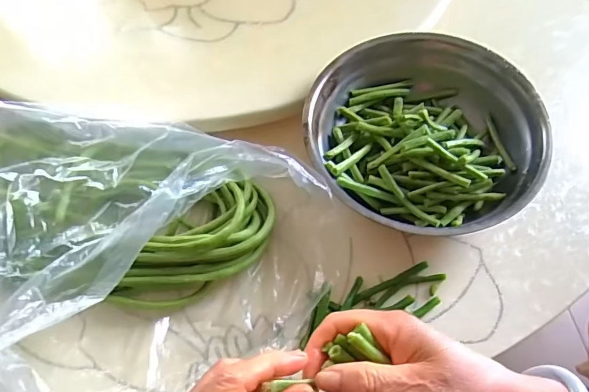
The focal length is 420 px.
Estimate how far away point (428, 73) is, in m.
0.358
